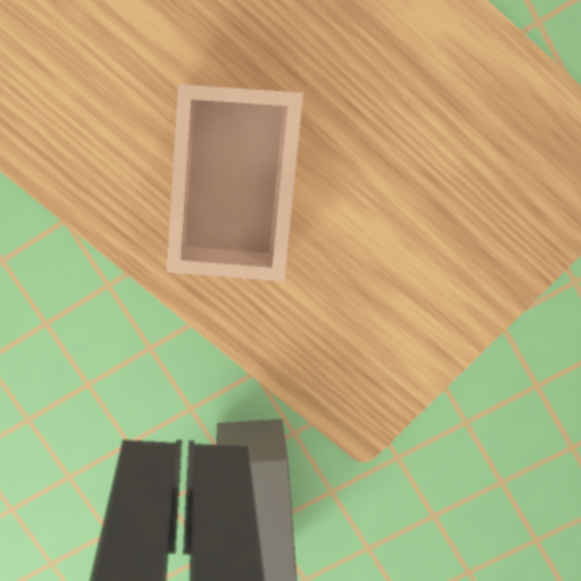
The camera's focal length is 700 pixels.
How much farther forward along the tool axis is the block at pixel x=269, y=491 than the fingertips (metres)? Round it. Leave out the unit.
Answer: 0.27
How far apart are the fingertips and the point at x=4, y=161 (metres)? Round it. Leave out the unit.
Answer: 0.35
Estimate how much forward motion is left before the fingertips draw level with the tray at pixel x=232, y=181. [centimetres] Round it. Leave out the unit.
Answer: 32
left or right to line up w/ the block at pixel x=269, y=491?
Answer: right
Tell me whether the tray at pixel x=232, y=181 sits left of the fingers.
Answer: no
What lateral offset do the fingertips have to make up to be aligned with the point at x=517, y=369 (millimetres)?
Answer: right by 202
